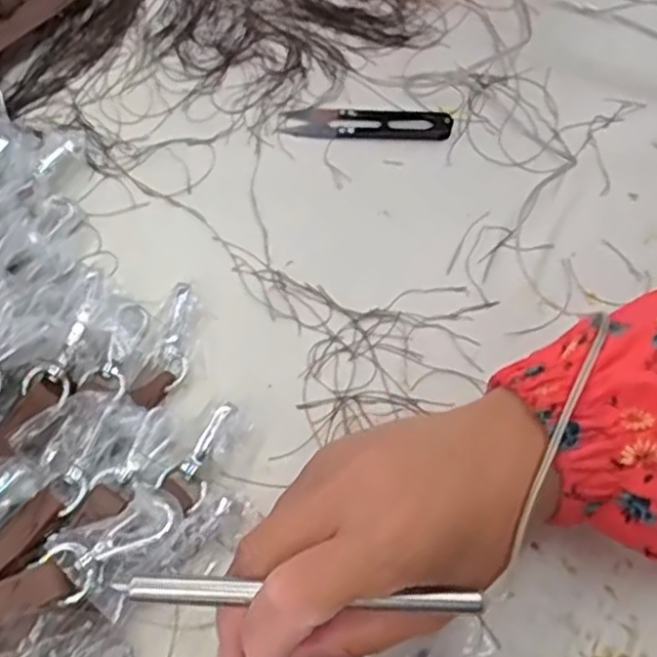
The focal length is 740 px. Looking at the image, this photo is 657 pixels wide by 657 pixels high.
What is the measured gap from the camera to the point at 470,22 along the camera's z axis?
48.0cm

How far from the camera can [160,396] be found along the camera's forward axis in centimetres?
35.9

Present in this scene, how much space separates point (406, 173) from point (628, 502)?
8.64 inches

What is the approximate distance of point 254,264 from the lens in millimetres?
403

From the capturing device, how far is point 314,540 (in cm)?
25.8

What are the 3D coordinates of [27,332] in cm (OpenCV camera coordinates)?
(-13.8, 0.2, 33.6)

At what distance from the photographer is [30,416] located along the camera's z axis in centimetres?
32.5

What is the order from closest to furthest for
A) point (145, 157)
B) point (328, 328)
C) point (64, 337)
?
point (64, 337) → point (328, 328) → point (145, 157)

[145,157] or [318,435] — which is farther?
[145,157]

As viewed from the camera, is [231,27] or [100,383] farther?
[231,27]

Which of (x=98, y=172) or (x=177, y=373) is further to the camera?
(x=98, y=172)

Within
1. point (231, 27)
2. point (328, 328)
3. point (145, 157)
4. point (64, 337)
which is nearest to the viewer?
point (64, 337)

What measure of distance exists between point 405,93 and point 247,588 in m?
0.325

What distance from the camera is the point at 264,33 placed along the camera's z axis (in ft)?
1.569

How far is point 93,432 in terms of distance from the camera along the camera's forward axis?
1.094ft

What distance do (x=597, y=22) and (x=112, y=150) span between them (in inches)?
12.86

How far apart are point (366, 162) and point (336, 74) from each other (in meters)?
0.075

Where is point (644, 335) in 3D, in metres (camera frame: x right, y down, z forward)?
(0.129, 0.002, 0.313)

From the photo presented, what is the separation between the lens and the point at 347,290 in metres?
0.398

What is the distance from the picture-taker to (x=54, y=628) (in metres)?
0.287

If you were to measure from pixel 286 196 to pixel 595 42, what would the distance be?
0.760 feet

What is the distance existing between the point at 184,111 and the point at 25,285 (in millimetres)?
148

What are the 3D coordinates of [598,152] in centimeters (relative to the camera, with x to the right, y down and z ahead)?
(16.1, -10.5, 45.1)
